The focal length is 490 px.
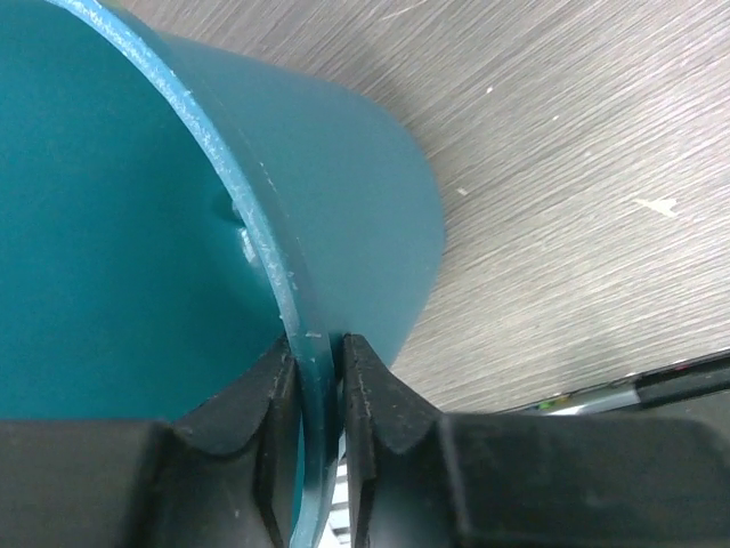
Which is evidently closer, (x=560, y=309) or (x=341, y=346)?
(x=341, y=346)

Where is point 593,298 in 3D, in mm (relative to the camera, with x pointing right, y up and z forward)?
(154, -17, 345)

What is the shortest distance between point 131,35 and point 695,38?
0.30 m

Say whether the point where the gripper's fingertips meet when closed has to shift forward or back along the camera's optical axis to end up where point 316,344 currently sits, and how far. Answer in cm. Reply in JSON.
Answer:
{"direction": "back", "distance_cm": 3.3}

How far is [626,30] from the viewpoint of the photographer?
0.945ft

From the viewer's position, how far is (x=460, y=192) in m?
0.36

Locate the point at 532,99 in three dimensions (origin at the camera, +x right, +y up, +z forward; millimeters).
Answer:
(105, 110, 320)

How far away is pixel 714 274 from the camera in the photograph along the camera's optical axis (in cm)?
31.1

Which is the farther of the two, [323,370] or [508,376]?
[508,376]

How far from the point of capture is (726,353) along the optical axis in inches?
12.69

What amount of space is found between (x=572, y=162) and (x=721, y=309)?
0.416 feet

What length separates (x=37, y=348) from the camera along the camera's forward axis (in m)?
0.25

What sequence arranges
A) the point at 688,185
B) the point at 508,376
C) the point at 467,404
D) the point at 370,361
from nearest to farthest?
the point at 370,361
the point at 688,185
the point at 508,376
the point at 467,404

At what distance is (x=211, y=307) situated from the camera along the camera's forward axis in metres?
0.32

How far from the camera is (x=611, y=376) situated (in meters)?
0.36

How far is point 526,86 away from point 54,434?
33.7cm

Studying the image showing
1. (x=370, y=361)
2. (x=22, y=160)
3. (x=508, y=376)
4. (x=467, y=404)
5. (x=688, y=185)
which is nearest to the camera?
(x=370, y=361)

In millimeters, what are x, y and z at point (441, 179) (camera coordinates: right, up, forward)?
(55, 68, 362)

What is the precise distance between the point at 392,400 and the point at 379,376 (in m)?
0.01

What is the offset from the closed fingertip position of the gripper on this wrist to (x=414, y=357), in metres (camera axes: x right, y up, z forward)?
(0.055, -0.052, 0.274)

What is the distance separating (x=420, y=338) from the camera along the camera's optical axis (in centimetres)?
41.3

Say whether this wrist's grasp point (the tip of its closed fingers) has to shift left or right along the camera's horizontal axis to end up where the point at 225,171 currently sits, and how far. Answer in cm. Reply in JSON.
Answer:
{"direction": "left", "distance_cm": 1.7}

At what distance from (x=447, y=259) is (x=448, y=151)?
8.0 centimetres

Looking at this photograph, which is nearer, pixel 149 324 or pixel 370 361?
pixel 370 361

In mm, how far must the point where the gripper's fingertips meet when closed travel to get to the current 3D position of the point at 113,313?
184

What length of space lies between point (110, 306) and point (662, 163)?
33.4cm

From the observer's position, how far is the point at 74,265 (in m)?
0.26
